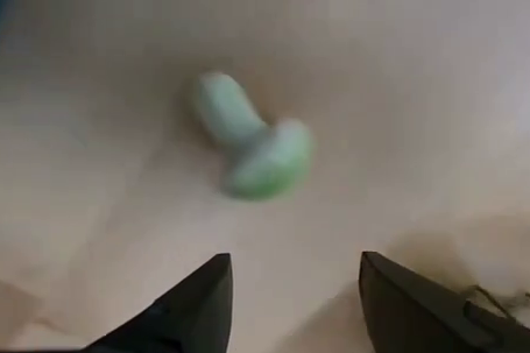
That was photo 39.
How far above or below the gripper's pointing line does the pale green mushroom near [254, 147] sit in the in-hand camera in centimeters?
Up 3.3cm
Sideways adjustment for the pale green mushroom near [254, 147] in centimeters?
Left 1.1cm
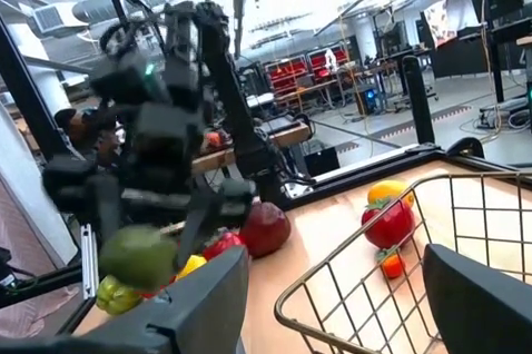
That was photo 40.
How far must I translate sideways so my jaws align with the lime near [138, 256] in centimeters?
Left 13.8cm
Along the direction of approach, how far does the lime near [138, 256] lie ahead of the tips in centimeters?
Approximately 14.9cm
